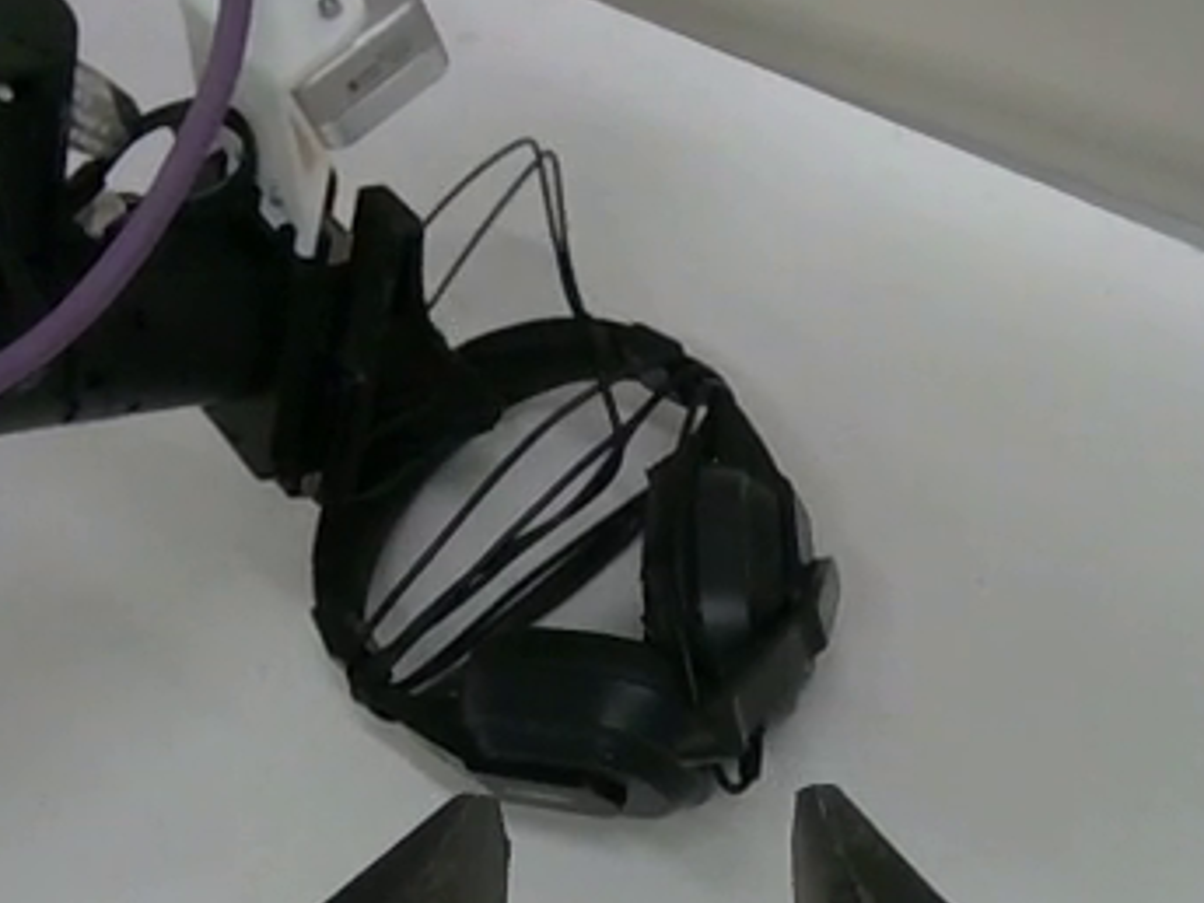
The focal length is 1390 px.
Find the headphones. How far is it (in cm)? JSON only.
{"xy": [575, 719], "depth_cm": 41.0}
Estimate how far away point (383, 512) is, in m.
0.52
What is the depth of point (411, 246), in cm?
40.2
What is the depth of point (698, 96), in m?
0.60
